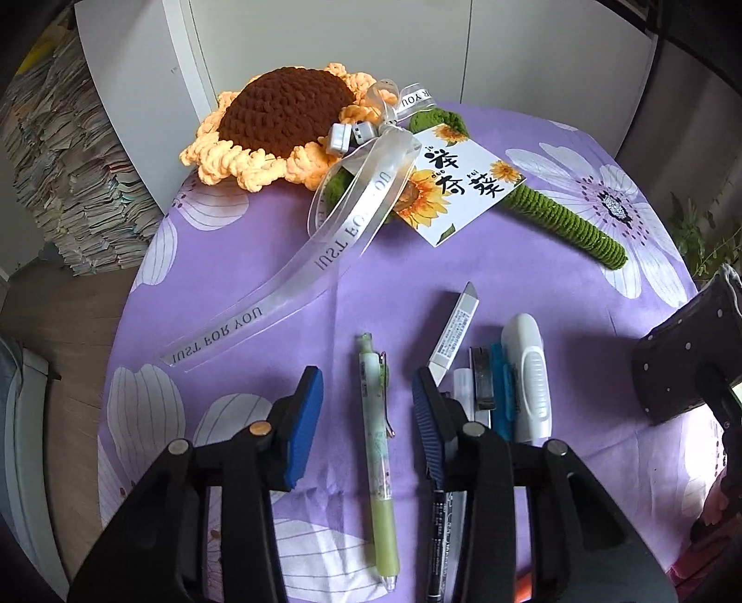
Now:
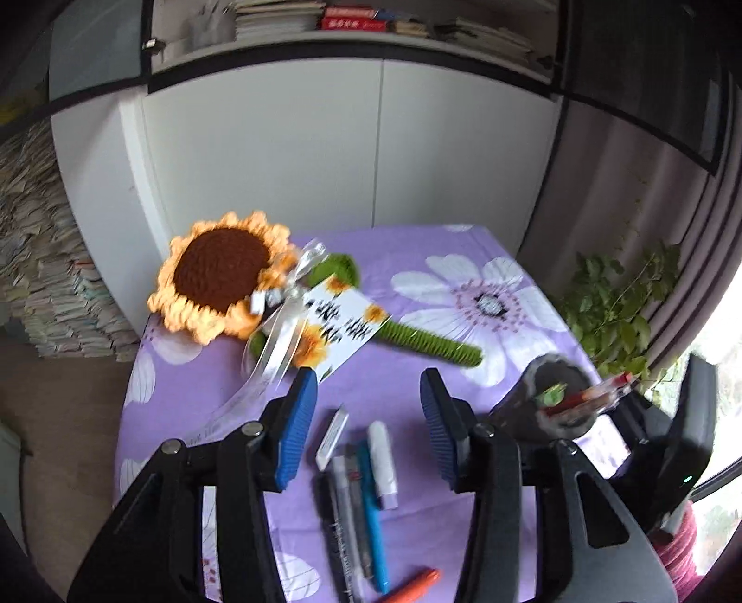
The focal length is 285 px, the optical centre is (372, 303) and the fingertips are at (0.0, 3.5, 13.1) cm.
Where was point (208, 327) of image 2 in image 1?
[262, 170]
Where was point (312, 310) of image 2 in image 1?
[419, 154]
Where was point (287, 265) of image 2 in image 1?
[384, 97]
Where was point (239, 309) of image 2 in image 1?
[310, 151]
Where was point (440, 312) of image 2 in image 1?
[567, 198]
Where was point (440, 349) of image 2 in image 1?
[584, 234]
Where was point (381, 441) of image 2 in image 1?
[533, 345]
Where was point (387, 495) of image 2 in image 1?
[538, 438]
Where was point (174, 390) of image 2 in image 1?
[201, 264]
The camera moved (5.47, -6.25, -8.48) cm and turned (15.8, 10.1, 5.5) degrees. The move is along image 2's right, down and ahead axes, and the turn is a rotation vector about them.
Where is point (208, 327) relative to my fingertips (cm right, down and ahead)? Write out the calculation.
In image 1: (262, 170)
Lens distortion: too large to triangulate
Estimated depth ≈ 26.6 cm
Right of the camera ≈ -17.4 cm
Down from the camera ≈ 2.6 cm
From the fingertips = (right, down, depth) - fingertips = (-17.4, 2.6, 26.6) - (0.0, 3.5, 13.1) = (-17.4, -0.9, 13.5) cm
If I closed now, would that point be between the fingertips? no
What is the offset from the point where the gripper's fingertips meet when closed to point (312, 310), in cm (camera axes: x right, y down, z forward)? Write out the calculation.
In image 1: (419, 154)
Lens distortion: too large to triangulate
Estimated depth ≈ 29.8 cm
Right of the camera = (x - centre x) × depth / focal length = (312 - 372) × 29.8 / 285 = -6.3 cm
Down from the camera = (y - centre y) × depth / focal length = (310 - 303) × 29.8 / 285 = 0.7 cm
From the fingertips = (right, down, depth) - fingertips = (-6.3, 0.7, 29.8) - (0.0, 3.5, 13.1) = (-6.3, -2.8, 16.7) cm
If I closed now, would that point be between the fingertips? no
